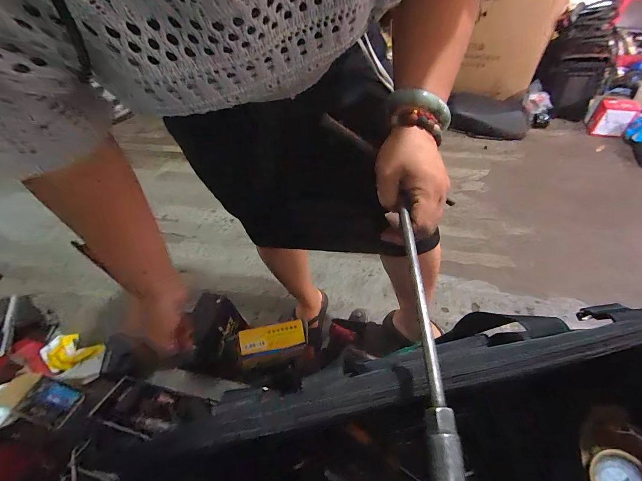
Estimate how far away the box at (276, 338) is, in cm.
73.8
